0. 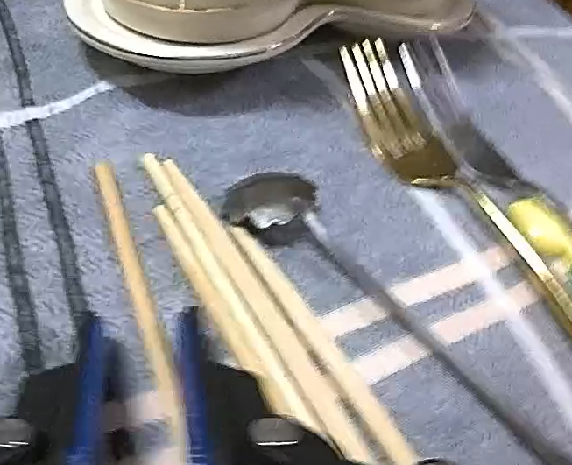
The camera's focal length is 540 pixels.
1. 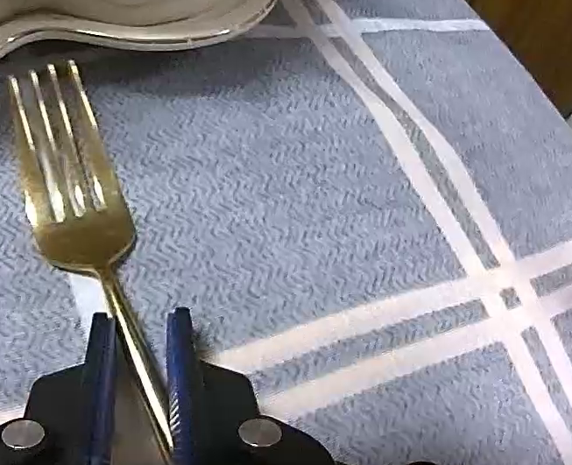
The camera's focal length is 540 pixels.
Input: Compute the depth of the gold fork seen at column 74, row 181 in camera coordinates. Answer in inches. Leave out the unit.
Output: 5.5
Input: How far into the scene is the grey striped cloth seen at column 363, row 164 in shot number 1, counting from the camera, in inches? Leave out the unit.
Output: 6.9
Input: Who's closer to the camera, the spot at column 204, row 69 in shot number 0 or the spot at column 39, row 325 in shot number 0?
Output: spot at column 39, row 325 in shot number 0
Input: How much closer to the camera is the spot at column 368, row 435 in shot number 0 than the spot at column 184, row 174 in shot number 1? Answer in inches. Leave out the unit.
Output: 1.3
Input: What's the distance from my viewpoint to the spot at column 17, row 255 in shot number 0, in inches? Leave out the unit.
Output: 5.2
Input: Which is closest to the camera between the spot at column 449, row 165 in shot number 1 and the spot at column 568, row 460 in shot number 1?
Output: spot at column 568, row 460 in shot number 1
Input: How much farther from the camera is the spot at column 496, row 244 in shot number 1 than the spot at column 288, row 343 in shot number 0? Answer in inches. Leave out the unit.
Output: 1.7
